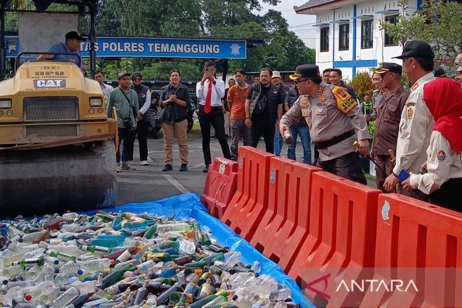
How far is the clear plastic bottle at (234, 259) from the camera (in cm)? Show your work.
Opposite edges: (226, 265), (240, 252)
Physical size ≈ 18.0 cm
Size in the image = √((240 - 226)² + (265 - 252)²) = 19 px
Focal length ≈ 640 px
Distance from the camera = focal length · physical size / size in the image = 640 · 18.0 / 19 = 606.3 cm
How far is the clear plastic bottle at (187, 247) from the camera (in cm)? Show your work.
Opposite edges: (179, 246), (196, 246)
Physical size ≈ 17.3 cm
Size in the image = 196 - 179 = 17 px
Distance from the camera = focal length · physical size / size in the image = 640 · 17.3 / 17 = 651.3 cm
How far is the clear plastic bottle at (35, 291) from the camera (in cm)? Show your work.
Opposite edges: (24, 300), (48, 282)
Physical size ≈ 24.0 cm
Size in the image = √((48 - 24)² + (300 - 282)²) = 30 px
Distance from the camera = focal length · physical size / size in the image = 640 · 24.0 / 30 = 512.0 cm
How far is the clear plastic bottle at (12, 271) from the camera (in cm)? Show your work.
Opposite edges: (0, 273), (23, 271)
Physical size ≈ 21.5 cm
Size in the image = √((23 - 0)² + (273 - 271)²) = 23 px
Distance from the camera = focal length · physical size / size in the image = 640 · 21.5 / 23 = 598.3 cm
